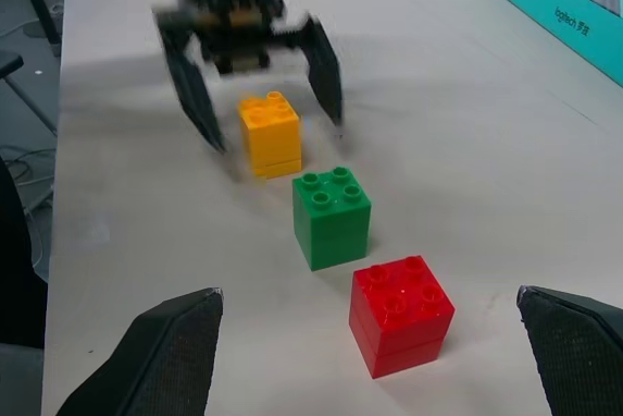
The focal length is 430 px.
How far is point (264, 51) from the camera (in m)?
0.267
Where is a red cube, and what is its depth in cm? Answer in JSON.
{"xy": [401, 314], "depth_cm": 15.5}
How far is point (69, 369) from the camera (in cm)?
17.6
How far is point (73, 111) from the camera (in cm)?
29.8
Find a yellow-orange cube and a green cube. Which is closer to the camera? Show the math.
Yellow-orange cube: pixel (271, 133), depth ≈ 24.3 cm
Green cube: pixel (332, 219), depth ≈ 19.5 cm
Depths: 19.5 < 24.3
Answer: green cube
